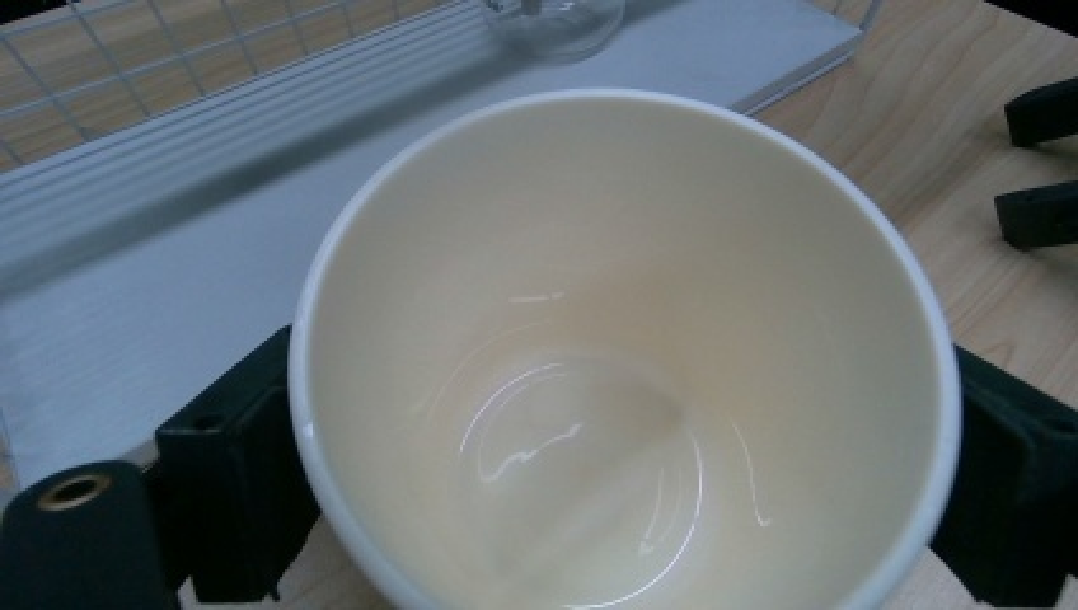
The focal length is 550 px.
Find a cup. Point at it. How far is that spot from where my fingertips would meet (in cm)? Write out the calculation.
Where the fingertips would meet: at (586, 341), depth ≈ 11.4 cm
Cup: at (621, 344), depth ≈ 13.3 cm
Ahead = object depth − fingertip depth = 13.3 − 11.4 = 1.9 cm
Right of the fingertips ≈ 1.0 cm
Down from the fingertips ≈ 0.2 cm
Distance = √(ahead² + right² + down²) = √(1.9² + 1.0² + 0.2²) = 2.2 cm
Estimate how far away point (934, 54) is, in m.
0.30
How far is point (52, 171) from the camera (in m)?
0.23
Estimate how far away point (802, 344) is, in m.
0.09
